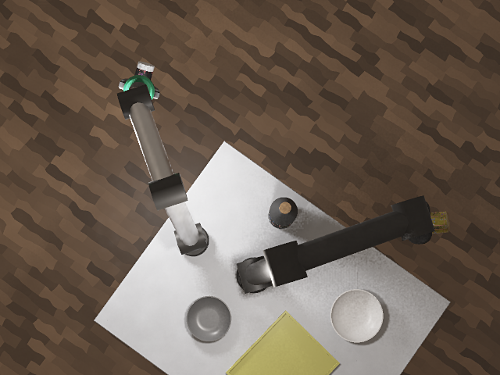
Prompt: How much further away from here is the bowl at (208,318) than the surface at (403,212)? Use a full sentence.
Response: Seen from the camera, the bowl at (208,318) lies further off than the surface at (403,212) by about 0.61 m.

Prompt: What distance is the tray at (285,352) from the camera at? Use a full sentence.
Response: The tray at (285,352) sits 2.79 m from the camera.

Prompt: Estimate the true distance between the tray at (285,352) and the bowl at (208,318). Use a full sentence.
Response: The vector from the tray at (285,352) to the bowl at (208,318) has a length of 0.24 m.

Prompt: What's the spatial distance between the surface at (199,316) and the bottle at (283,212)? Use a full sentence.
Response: The surface at (199,316) and the bottle at (283,212) sit about 0.46 m from each other.

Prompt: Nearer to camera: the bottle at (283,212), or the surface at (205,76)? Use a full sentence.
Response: Of the bottle at (283,212) and the surface at (205,76), the one in front from the camera's view is the bottle at (283,212).

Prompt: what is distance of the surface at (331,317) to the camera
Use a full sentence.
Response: The scene depth at the surface at (331,317) is 2.77 m.

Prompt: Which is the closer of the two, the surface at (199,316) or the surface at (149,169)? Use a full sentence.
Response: Comparing the surface at (199,316) with the surface at (149,169), the nearer to the camera is the surface at (149,169).

